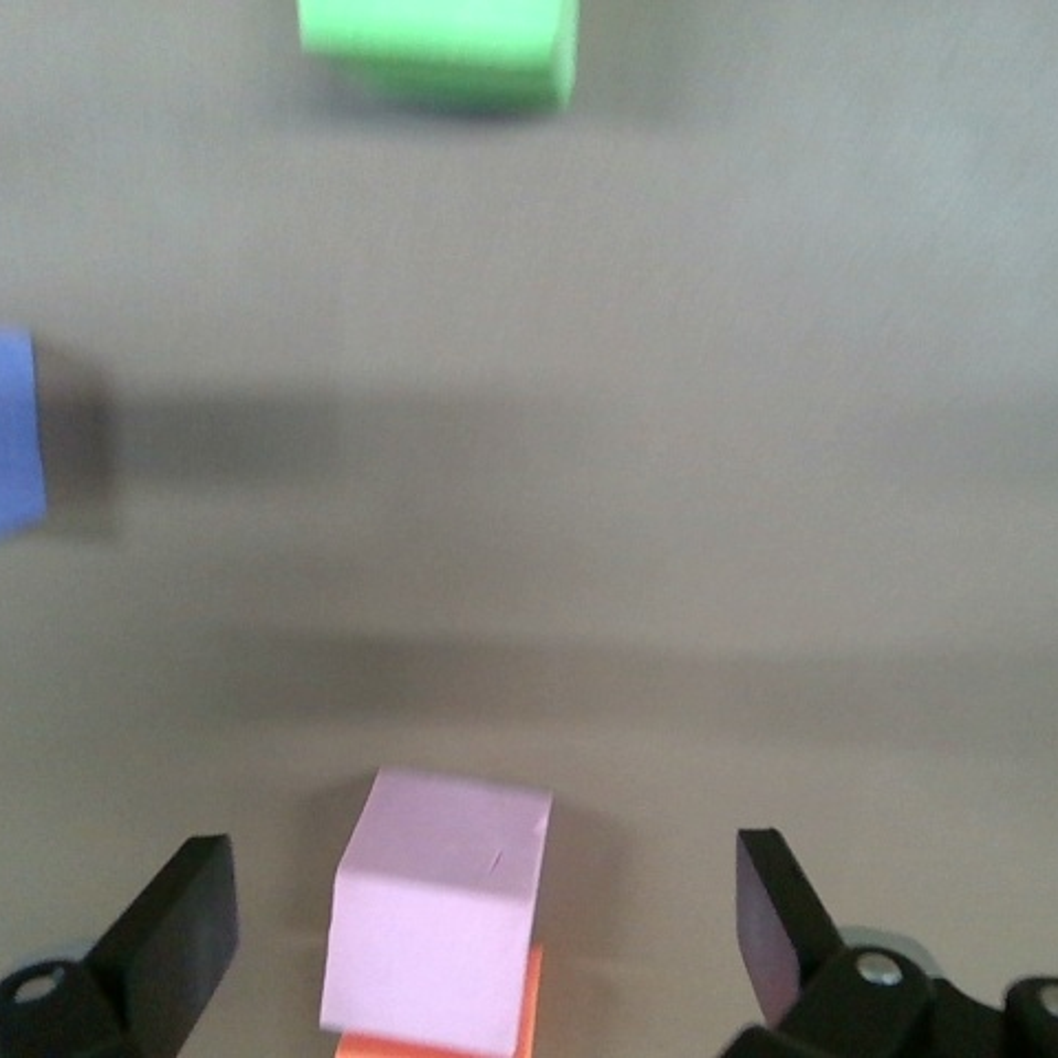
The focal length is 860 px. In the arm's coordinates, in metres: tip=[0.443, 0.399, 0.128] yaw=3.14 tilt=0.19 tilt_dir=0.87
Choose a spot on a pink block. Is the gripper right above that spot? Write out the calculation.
Pink block: pixel (439, 869)
Spot straight below the gripper: (555, 611)
Offset right in the picture ≈ -0.029 m
Offset up in the picture ≈ -0.062 m
Picture right, in the arm's axes = (cos(yaw), sin(yaw)) = (cos(3.14), sin(3.14)) = (-1.000, 0.002)
Picture up, in the arm's axes = (-sin(yaw), cos(yaw)) = (-0.002, -1.000)
Move = offset right * picture right + offset up * picture up = -0.029 * (-1.000, 0.002) + (-0.062) * (-0.002, -1.000) = (0.029, 0.062) m
Goal = tip + move = (0.443, 0.399) + (0.029, 0.062) = (0.472, 0.461) m
Distance to move = sqrt(0.029^2 + 0.062^2) = 0.068 m
Lined up (within 0.02 m)? 0.068 >= 0.02, so no
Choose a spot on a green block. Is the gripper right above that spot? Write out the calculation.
Green block: pixel (455, 54)
Spot straight below the gripper: (555, 611)
Offset right in the picture ≈ -0.017 m
Offset up in the picture ≈ 0.158 m
Picture right, in the arm's axes = (cos(yaw), sin(yaw)) = (cos(3.14), sin(3.14)) = (-1.000, 0.002)
Picture up, in the arm's axes = (-sin(yaw), cos(yaw)) = (-0.002, -1.000)
Move = offset right * picture right + offset up * picture up = -0.017 * (-1.000, 0.002) + 0.158 * (-0.002, -1.000) = (0.017, -0.158) m
Goal = tip + move = (0.443, 0.399) + (0.017, -0.158) = (0.460, 0.241) m
Distance to move = sqrt(0.017^2 + (-0.158)^2) = 0.159 m
Lined up (within 0.02 m)? 0.159 >= 0.02, so no
